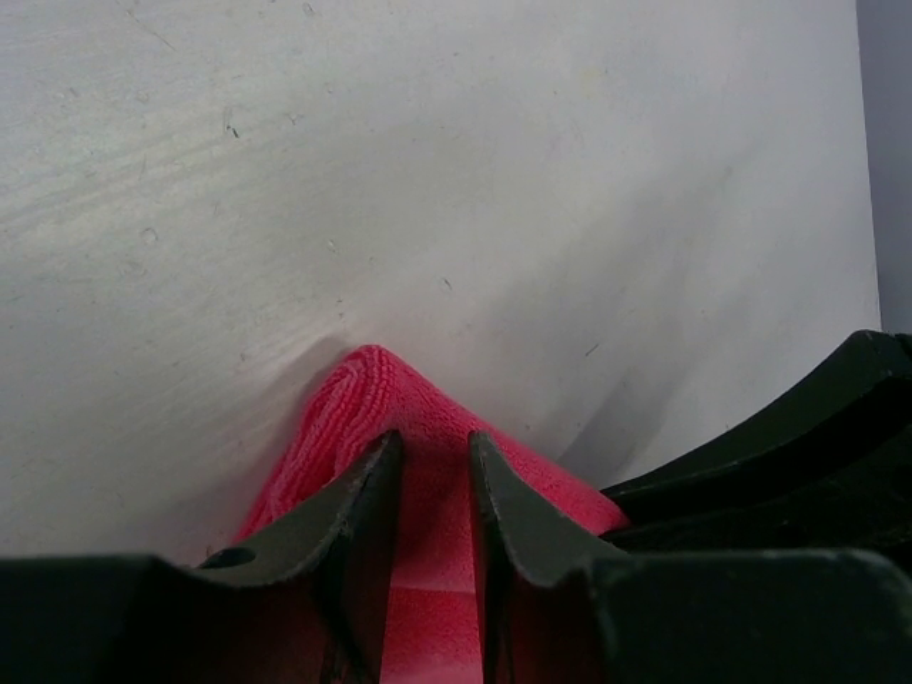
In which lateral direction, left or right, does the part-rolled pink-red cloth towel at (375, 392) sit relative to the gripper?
left
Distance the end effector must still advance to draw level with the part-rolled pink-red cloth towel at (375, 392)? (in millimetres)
7 millimetres
